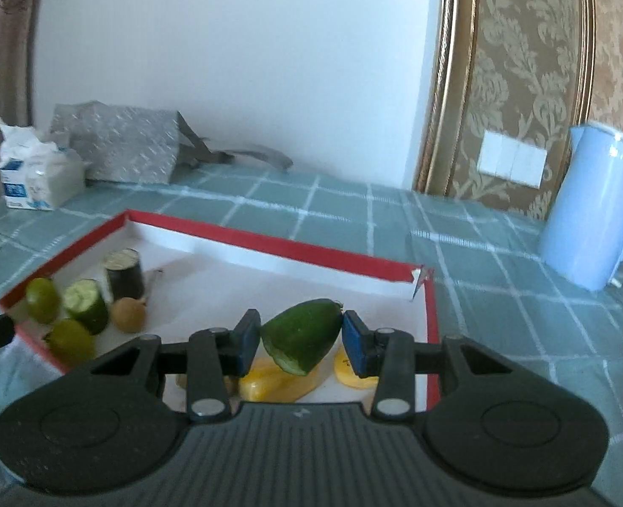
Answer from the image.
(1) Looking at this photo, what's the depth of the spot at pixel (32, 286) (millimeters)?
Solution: That's 179 mm.
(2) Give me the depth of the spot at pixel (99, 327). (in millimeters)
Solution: It's 193 mm away.
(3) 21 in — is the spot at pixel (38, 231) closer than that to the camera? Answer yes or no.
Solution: yes
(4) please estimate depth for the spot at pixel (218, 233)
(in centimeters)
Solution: Roughly 30.0 cm from the viewpoint.
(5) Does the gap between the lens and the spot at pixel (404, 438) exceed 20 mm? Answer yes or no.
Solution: yes
